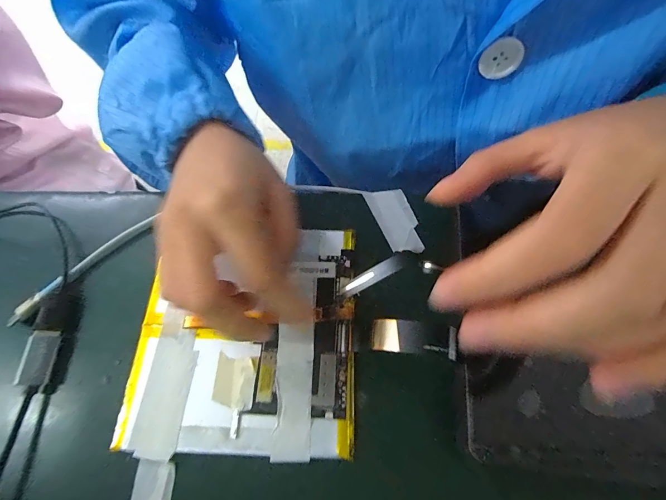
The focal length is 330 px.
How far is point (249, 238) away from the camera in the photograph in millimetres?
150

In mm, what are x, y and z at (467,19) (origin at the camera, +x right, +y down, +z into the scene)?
(62, -106, 154)

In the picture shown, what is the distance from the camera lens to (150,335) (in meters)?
0.20

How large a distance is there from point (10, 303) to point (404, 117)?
297mm

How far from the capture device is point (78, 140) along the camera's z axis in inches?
23.53

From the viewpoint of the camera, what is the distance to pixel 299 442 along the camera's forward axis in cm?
17.1

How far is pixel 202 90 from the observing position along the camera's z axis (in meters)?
0.19

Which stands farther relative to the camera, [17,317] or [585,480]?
[585,480]

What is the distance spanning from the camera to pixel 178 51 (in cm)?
19.2

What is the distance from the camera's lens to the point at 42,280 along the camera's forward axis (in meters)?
0.24

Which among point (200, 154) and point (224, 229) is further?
point (200, 154)

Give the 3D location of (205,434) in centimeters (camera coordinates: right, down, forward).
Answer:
(-6.6, 9.6, 17.4)

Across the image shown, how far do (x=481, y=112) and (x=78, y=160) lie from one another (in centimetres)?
66.4

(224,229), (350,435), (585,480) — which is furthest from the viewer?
(585,480)

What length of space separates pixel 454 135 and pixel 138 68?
0.646ft

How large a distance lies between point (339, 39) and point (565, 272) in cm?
16.4

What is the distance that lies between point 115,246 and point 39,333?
2.49 inches

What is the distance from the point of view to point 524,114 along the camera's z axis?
6.90 inches

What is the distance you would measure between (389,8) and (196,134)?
0.12m

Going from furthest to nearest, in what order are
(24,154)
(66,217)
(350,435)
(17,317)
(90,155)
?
(90,155), (24,154), (66,217), (17,317), (350,435)

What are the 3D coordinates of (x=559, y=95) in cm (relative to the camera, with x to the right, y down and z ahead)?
(11.0, -7.5, 16.2)

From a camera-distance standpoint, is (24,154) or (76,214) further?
(24,154)

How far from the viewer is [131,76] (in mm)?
206
